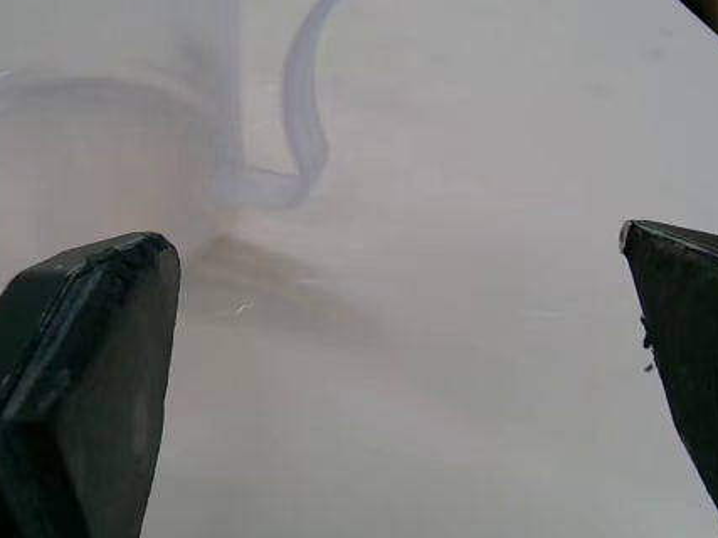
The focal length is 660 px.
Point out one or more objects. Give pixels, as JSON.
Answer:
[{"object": "clear cup", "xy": [79, 88]}]

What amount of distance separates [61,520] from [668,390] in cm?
7.5

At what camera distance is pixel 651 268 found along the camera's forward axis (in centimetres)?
9.2

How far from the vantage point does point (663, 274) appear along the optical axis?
89 millimetres

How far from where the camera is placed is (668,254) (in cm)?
8.7

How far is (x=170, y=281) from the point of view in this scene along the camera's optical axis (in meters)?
0.095

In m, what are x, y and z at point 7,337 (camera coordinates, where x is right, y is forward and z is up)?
(-0.033, 0.063, -0.006)

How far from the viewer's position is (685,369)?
8.3 centimetres

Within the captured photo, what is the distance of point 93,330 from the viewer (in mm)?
66

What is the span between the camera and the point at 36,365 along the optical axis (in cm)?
6.0

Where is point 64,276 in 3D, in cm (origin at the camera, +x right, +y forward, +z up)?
(-3.2, 7.1, -0.1)

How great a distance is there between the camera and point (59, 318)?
2.58 inches
